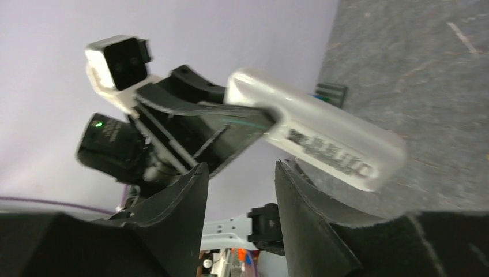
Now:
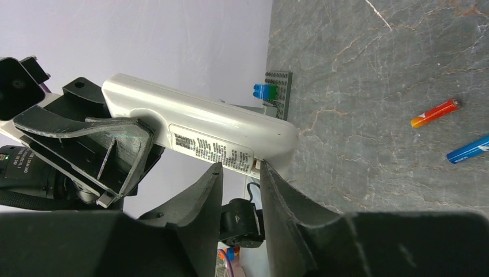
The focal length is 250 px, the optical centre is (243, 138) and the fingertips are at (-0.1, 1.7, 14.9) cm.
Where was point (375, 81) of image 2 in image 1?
[448, 107]
